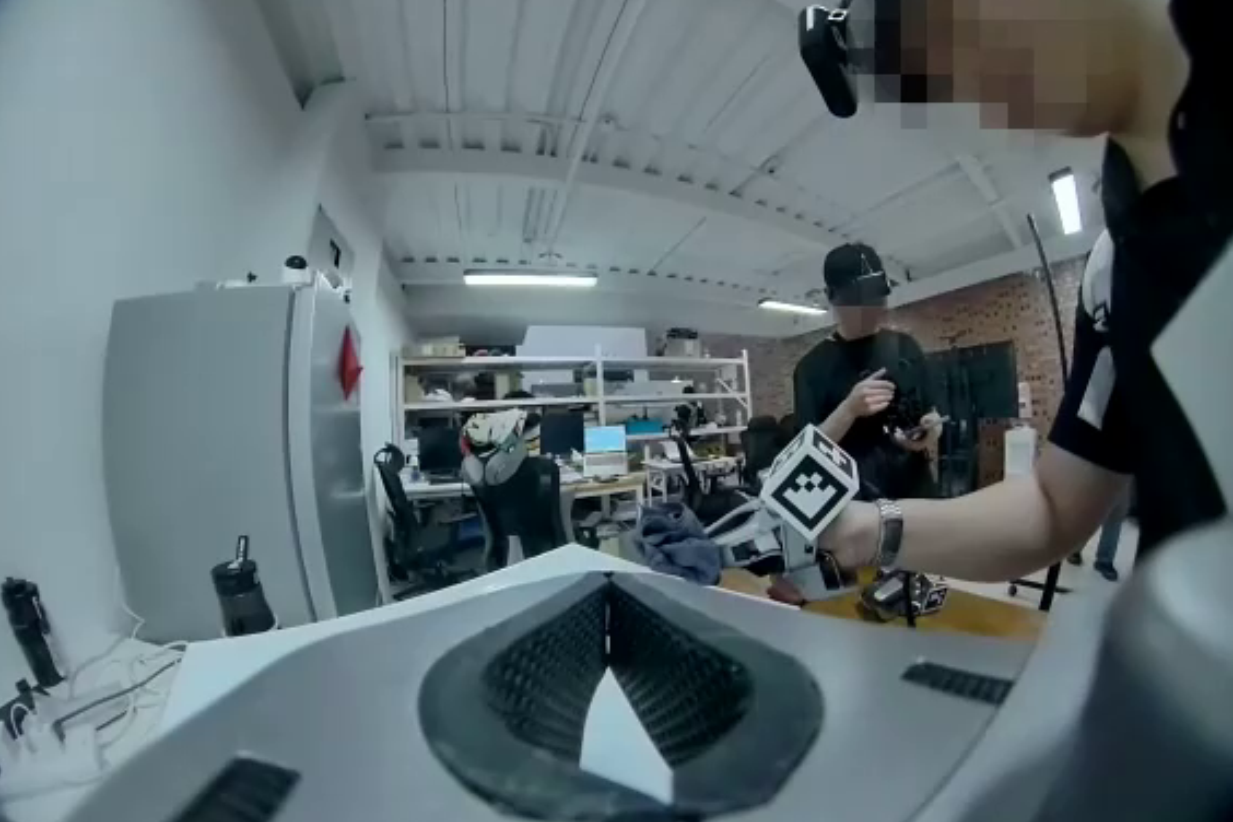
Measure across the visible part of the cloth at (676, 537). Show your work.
Real size: about 9.2 cm
Edge pixels: (638, 526), (719, 551)
Apparent size = sqrt((719 - 638)^2 + (551 - 526)^2) = 85 px
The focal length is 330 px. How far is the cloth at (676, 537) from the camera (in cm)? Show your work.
Depth = focal length * real size / apparent size = 330 * 9.2 / 85 = 35.7 cm
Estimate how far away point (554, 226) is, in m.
2.455
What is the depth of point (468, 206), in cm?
224.2
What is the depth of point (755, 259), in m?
3.257
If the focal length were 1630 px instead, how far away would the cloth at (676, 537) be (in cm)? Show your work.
Depth = focal length * real size / apparent size = 1630 * 9.2 / 85 = 176.4 cm
